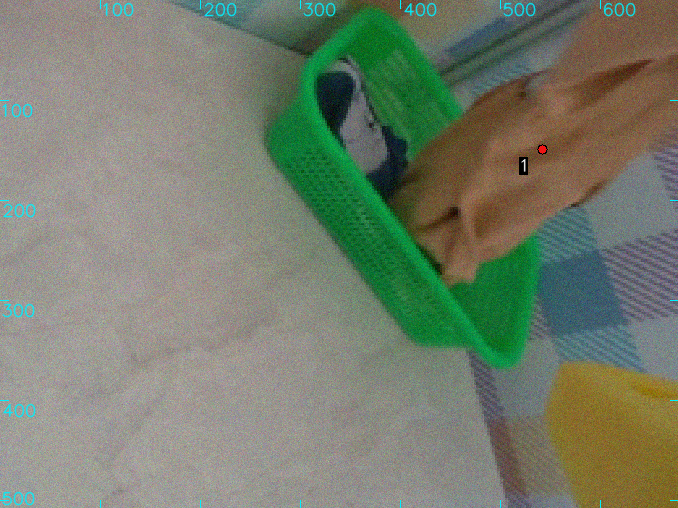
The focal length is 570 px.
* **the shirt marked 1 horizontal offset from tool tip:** right 234 mm
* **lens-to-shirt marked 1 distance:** 466 mm
